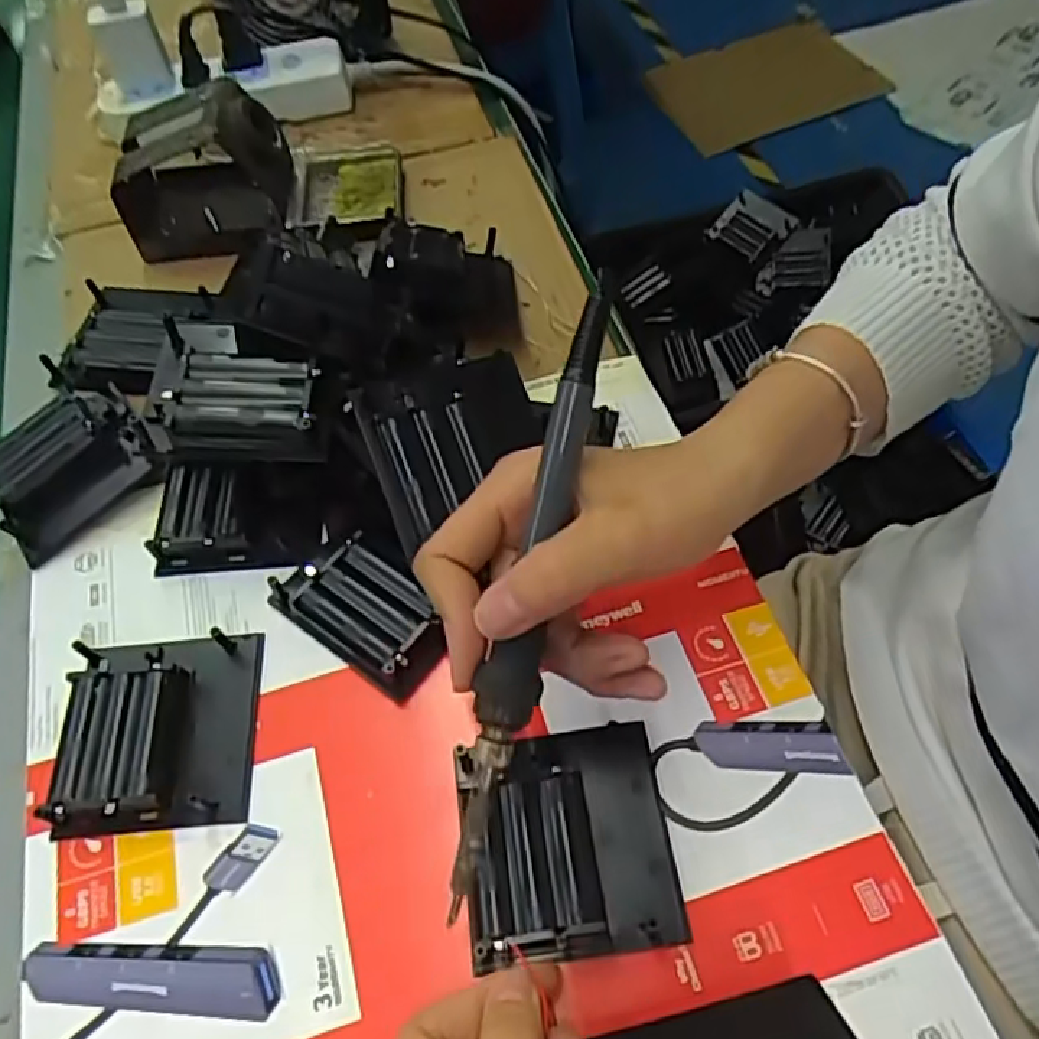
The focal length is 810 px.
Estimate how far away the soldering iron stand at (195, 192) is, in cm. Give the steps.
Opposite edges: (111, 181), (295, 179)
Real size: about 10.8 cm
Size in pixels = sqrt((295 - 111)^2 + (181 - 179)^2) = 184 px
Depth = focal length * real size / size in pixels = 810 * 10.8 / 184 = 47.5 cm
